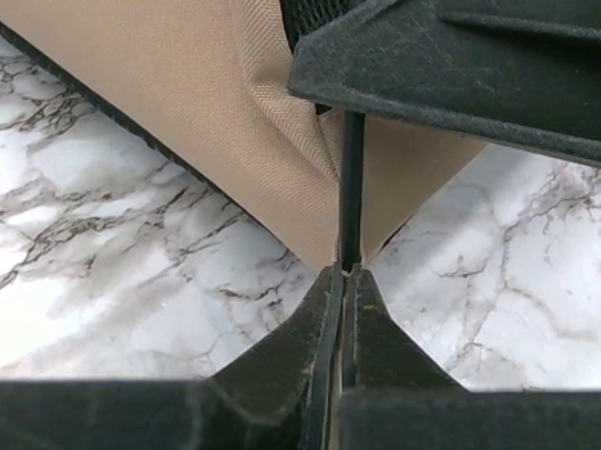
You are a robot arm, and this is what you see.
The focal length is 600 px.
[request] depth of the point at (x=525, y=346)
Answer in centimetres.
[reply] 29.5 cm.
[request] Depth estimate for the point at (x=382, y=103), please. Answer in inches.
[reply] 5.1 in.
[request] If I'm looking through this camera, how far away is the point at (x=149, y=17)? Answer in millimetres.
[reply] 206 mm.
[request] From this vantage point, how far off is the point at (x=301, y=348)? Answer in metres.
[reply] 0.096 m.
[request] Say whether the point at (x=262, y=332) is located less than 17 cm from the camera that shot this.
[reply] Nope.
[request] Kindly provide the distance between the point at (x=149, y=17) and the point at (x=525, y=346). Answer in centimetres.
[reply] 22.8 cm.
